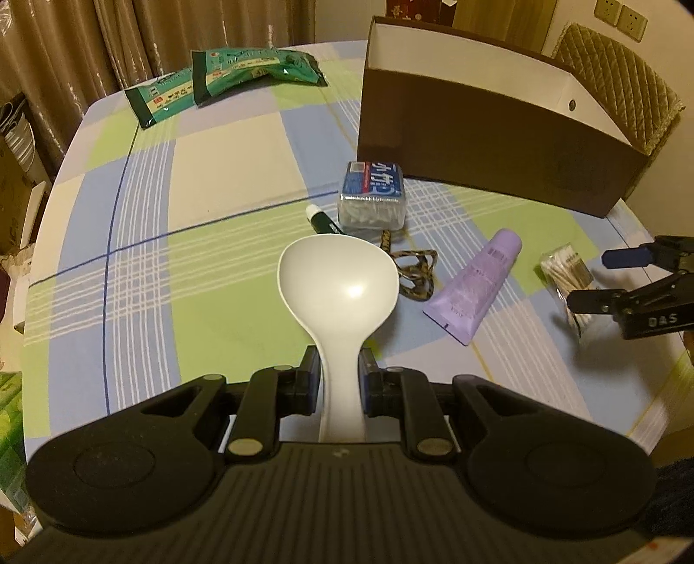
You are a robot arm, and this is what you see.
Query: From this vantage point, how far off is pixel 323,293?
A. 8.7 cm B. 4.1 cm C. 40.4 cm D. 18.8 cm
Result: D.
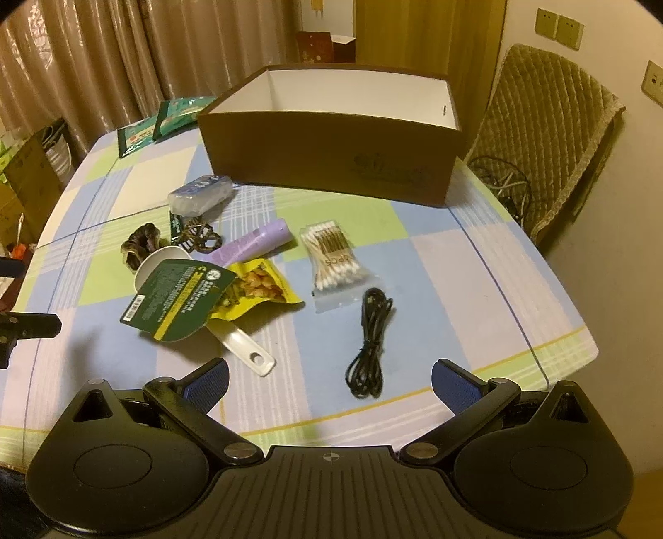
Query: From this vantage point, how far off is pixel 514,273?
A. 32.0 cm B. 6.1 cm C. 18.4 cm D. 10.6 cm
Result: A.
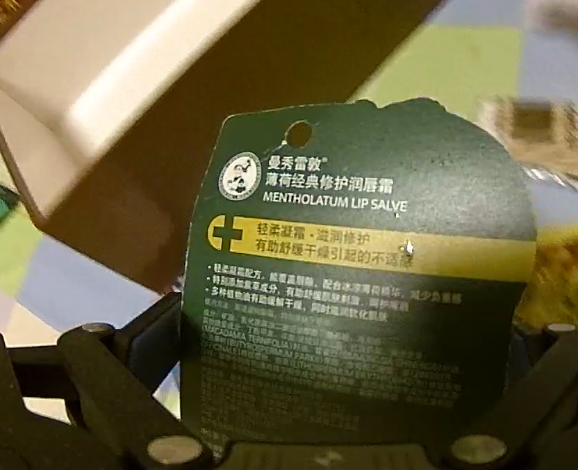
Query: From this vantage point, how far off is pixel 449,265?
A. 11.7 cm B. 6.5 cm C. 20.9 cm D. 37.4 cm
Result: A.
